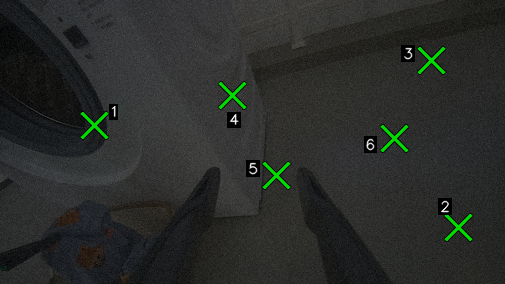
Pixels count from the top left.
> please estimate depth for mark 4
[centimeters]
40.4cm
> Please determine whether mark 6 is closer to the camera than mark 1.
No
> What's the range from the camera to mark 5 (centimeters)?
53.2cm
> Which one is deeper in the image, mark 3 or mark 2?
Mark 3
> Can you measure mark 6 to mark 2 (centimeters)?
23.4cm
